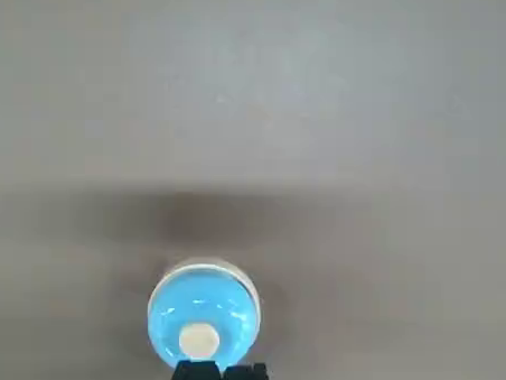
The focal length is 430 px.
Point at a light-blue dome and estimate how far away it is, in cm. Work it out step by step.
Pixel: (203, 315)
Edges: (148, 314), (261, 314)
Span in pixels = 261 - 148 = 113 px
Physical span ≈ 6.0 cm
Distance = focal length * physical span / span in pixels = 430 * 6.0 / 113 = 22.8 cm
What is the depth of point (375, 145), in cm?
23.1
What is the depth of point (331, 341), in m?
0.257
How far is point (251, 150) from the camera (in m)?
0.230
